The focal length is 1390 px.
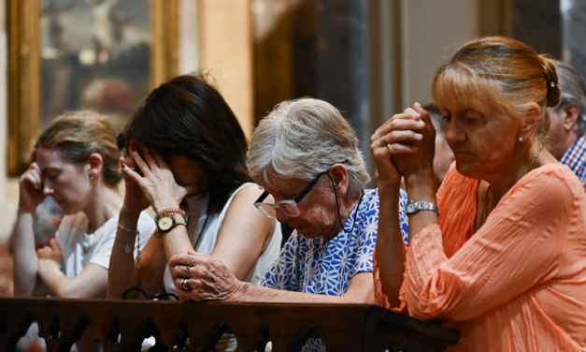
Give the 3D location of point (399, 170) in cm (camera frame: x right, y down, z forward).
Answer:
(31, -1, 398)

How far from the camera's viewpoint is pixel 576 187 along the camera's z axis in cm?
357

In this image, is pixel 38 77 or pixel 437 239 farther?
pixel 38 77

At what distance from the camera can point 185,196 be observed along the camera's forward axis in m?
5.96

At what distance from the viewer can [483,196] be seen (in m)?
4.16

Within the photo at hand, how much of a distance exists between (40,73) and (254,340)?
11374mm

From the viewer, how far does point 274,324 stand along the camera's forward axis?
12.0 ft

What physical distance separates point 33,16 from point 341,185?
10346mm

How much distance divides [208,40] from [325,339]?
1262 centimetres

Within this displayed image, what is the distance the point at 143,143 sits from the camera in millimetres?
5793

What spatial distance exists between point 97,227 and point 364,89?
730 cm

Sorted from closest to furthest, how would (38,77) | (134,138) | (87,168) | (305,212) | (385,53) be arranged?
(305,212) < (134,138) < (87,168) < (385,53) < (38,77)

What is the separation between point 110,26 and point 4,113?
5.35 ft

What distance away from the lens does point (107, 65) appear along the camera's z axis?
50.2 feet

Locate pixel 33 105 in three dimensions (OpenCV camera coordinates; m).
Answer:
(-2.73, -0.74, 14.59)

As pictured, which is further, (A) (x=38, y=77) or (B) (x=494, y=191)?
(A) (x=38, y=77)

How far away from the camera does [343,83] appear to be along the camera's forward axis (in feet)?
47.8

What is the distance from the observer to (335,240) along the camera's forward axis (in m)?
4.88

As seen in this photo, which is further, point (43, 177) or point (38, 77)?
point (38, 77)

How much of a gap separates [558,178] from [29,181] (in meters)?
4.44

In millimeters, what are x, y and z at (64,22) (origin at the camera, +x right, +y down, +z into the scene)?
(-2459, -1658, 14945)

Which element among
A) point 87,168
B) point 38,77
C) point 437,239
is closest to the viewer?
point 437,239

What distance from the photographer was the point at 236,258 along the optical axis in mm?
5375
